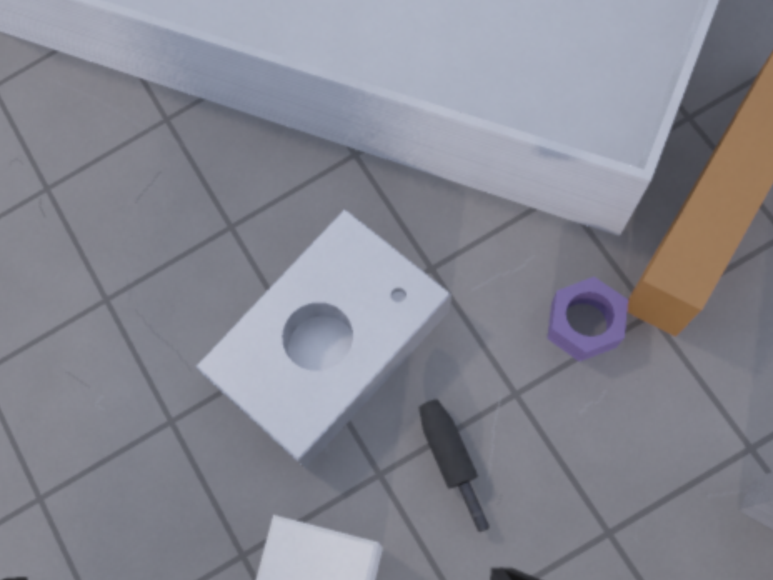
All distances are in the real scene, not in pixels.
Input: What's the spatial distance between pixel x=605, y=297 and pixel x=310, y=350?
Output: Around 8 centimeters.
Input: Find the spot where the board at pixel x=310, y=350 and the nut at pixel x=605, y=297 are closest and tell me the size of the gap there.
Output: Around 3 centimeters.
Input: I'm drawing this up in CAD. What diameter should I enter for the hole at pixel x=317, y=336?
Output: Around 2 centimeters.
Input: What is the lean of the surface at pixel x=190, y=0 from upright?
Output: Around 90°.
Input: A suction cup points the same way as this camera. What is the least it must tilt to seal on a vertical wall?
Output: Around 70°.
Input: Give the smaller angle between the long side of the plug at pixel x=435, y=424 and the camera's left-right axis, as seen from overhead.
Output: Around 67°.
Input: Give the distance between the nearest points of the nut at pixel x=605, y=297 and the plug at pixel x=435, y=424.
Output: Around 4 centimeters.
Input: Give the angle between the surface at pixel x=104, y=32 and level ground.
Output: Around 90°.
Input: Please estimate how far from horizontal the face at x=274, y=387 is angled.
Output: Around 0°.
